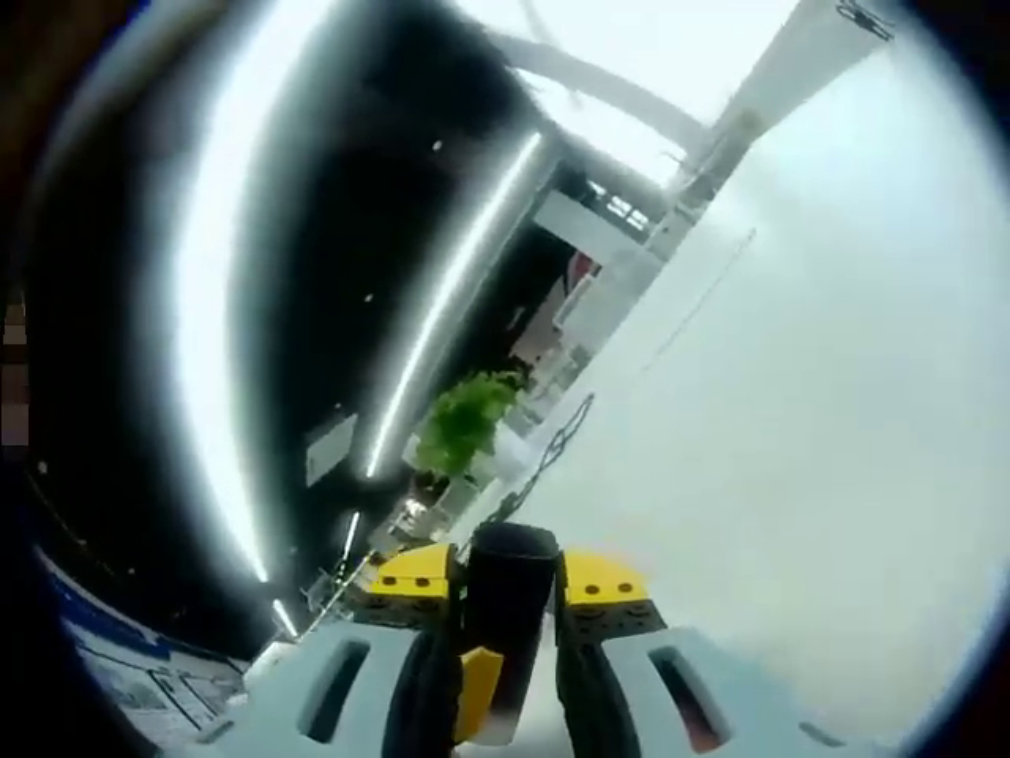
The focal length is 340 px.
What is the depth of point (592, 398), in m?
0.650
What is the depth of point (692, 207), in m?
1.861
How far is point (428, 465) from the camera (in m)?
0.893
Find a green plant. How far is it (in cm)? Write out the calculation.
Position in the image: (464, 420)
Edges: (432, 402), (495, 432)
Apparent size = sqrt((495 - 432)^2 + (432 - 402)^2) = 70 px
True size: about 19.2 cm
Depth = focal length * true size / apparent size = 340 * 19.2 / 70 = 93.3 cm
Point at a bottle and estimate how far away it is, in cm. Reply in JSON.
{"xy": [505, 624], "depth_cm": 8.7}
